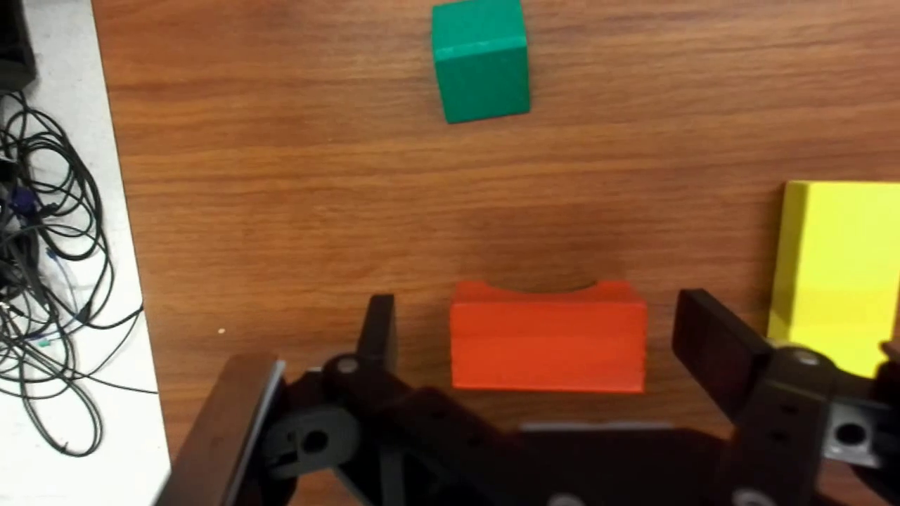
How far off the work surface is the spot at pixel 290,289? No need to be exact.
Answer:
0 inches
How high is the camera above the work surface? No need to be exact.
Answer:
7 inches
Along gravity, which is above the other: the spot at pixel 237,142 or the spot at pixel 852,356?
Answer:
the spot at pixel 852,356
